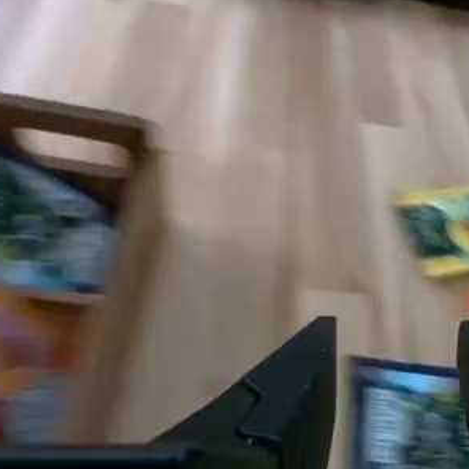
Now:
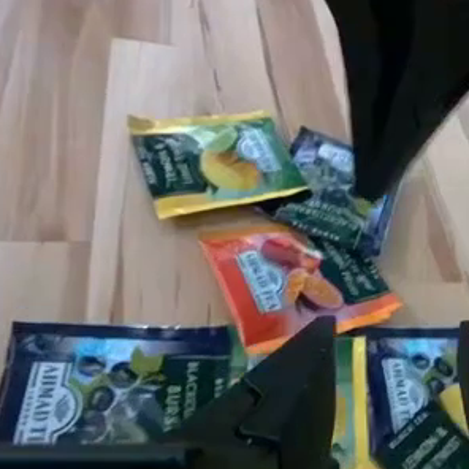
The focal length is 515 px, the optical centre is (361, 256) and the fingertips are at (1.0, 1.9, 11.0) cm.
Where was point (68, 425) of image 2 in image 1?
[401, 438]
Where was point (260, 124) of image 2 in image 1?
out of view
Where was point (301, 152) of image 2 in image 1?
out of view
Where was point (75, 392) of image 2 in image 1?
[399, 413]
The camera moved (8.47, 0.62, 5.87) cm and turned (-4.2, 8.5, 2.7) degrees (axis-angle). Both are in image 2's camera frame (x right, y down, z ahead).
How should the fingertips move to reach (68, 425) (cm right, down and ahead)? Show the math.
In image 1: (401, 438)
Lens distortion: small
Without the rotation = (401, 438) rotated by (4.2, -8.5, -2.7) degrees = (332, 396)
Shift in x = 332 - 68 = 264 px
Pixels from centre = 332 - 361 = -29 px
Depth = (focal length × move right - pixels from centre × move ahead) / shift = (515 × 8.47 - (-29) × 5.87) / 264 = (4362.05 - (-170.23)) / 264 = 4532.28 / 264 = 17.2 cm
Right of the camera = (x - centre x) × depth / focal length = (68 - 361) × 17.2 / 515 = -9.8 cm
Down from the camera = (y - centre y) × depth / focal length = (425 - 256) × 17.2 / 515 = 5.6 cm
Offset = (right, down, depth) - fingertips = (-9.8, 5.6, 17.2) - (1.0, 1.9, 11.0) = (-10.8, 3.7, 6.2) cm
Between the fingers? no
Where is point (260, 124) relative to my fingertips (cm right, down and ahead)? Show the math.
In image 1: out of view, so can't triangulate
Depth ≈ 28.6 cm
Right of the camera = (x - centre x) × depth / focal length = (260 - 361) × 28.6 / 515 = -5.6 cm
Down from the camera = (y - centre y) × depth / focal length = (124 - 256) × 28.6 / 515 = -7.3 cm
Offset = (right, down, depth) - fingertips = (-5.6, -7.3, 28.6) - (1.0, 1.9, 11.0) = (-6.6, -9.2, 17.6) cm
Between the fingers? no
